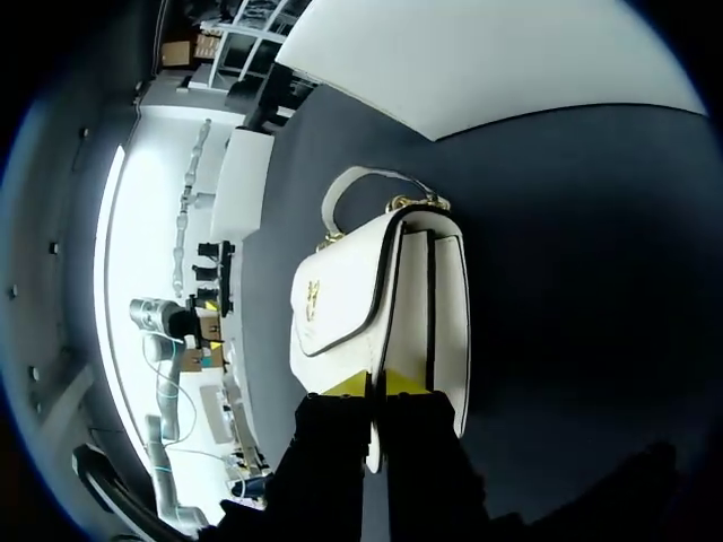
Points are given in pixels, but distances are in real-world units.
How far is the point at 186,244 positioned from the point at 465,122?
312.9 centimetres

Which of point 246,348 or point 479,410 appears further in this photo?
point 246,348

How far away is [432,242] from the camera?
13.8 centimetres

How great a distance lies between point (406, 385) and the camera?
0.310 ft

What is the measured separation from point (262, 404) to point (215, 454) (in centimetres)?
359.4

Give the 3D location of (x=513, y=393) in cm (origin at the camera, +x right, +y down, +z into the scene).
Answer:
(9.2, 7.5, 12.5)

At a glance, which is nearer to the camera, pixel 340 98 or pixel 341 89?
pixel 341 89

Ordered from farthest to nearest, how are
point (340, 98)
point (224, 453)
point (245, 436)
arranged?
point (224, 453) → point (245, 436) → point (340, 98)

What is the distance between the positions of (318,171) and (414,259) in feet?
0.948

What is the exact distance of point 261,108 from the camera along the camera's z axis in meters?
1.266

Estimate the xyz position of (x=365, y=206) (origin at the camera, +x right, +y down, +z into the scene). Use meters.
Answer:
(-0.009, -0.080, 0.249)

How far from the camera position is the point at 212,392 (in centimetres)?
246.8

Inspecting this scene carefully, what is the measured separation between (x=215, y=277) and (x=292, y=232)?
1.907 m

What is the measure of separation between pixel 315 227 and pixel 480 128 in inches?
10.20

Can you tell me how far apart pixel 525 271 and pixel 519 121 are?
11.0 cm

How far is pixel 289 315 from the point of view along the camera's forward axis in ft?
1.332

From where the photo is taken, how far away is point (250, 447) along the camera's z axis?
2.210 m

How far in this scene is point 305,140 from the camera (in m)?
0.409

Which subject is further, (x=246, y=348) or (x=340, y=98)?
(x=246, y=348)

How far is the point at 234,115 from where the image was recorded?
231.5 centimetres

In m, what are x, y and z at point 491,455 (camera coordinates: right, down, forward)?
(0.088, 0.131, 0.126)

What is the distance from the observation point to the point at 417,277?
0.134m

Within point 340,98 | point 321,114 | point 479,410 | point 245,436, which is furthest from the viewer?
point 245,436
